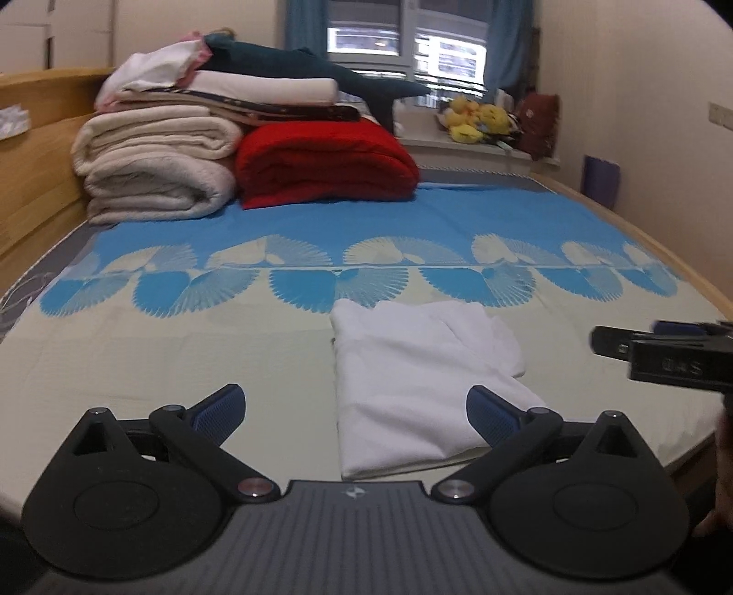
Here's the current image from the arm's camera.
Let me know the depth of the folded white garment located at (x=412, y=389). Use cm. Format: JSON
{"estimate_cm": 37.7}

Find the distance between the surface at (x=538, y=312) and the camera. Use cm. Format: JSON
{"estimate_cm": 58.6}

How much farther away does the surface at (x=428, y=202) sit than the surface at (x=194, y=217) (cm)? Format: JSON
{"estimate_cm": 14.6}

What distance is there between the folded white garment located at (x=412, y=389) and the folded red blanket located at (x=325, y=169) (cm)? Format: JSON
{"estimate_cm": 80.6}

